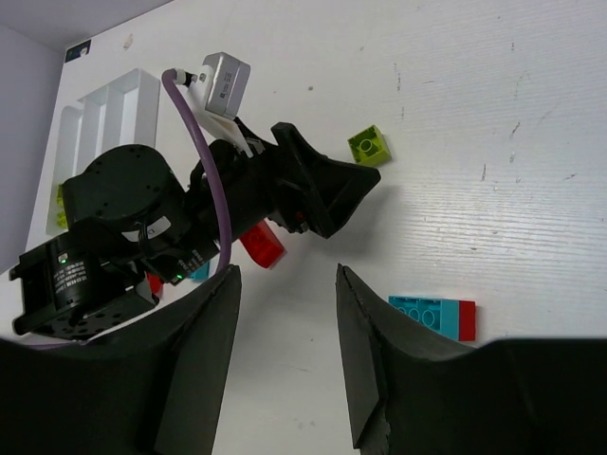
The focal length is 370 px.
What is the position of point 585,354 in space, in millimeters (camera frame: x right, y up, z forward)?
(26, -11, 33)

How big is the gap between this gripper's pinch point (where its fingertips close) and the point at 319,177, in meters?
0.166

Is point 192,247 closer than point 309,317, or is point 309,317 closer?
point 192,247

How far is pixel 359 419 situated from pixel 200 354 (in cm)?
4.2

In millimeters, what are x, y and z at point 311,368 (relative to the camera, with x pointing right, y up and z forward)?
(8, -142, 389)

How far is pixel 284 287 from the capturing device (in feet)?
1.391

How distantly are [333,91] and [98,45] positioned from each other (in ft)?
2.052

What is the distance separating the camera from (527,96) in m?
0.318

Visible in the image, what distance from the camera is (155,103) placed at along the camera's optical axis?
61.5 centimetres

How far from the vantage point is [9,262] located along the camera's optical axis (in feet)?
2.693

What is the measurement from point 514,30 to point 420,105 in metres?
0.100

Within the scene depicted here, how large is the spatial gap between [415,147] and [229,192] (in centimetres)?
19.1

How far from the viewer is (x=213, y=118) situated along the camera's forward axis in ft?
0.870

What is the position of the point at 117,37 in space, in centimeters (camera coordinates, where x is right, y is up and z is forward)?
(-37.5, 39.3, 73.7)

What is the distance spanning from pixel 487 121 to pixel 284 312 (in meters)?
0.281

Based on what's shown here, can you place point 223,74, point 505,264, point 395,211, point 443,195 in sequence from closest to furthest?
point 223,74 → point 505,264 → point 443,195 → point 395,211

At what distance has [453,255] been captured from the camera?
33.1 centimetres

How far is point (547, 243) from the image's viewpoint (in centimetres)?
29.4

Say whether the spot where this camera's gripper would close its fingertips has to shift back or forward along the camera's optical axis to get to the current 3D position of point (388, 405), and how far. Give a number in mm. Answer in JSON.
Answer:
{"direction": "back", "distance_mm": 86}

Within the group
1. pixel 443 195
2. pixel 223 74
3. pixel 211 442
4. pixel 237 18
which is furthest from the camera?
pixel 237 18

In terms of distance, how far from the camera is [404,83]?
383mm

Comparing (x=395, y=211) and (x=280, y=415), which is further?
(x=280, y=415)

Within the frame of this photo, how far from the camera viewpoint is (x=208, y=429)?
102 millimetres

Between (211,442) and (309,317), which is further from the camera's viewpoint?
(309,317)

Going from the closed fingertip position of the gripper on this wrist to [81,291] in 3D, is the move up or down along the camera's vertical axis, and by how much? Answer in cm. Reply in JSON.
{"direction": "down", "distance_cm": 2.6}

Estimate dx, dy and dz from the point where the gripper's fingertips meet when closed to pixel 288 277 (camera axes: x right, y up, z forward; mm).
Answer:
(-11, -34, 273)

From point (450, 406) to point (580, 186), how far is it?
32.0 centimetres
